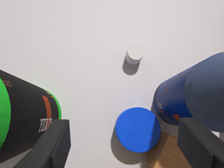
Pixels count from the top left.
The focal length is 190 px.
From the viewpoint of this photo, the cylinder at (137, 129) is 20.6 cm away.
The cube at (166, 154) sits 19.2 cm from the camera.
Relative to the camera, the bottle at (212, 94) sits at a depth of 12.4 cm.
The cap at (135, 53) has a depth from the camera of 22.4 cm.
